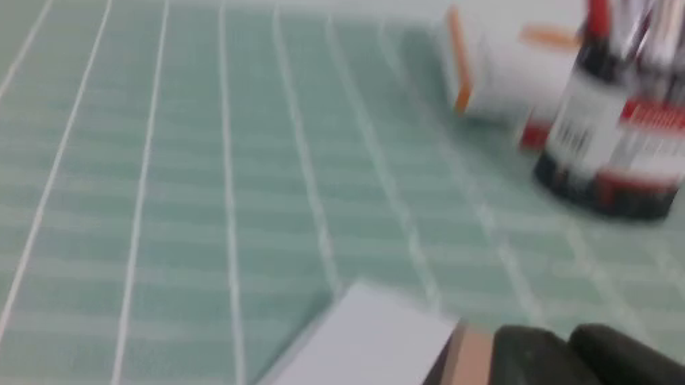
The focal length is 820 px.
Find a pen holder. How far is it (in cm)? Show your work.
Position in the image: (611, 160)
Edges: (594, 211), (645, 80)
Span in pixels = √((645 - 594)² + (211 - 80)²) = 141 px
Physical span ≈ 8.1 cm
Distance from the camera = focal length × physical span / span in pixels = 820 × 8.1 / 141 = 47.1 cm
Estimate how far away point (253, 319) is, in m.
0.362
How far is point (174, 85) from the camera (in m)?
0.583
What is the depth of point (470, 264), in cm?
42.7
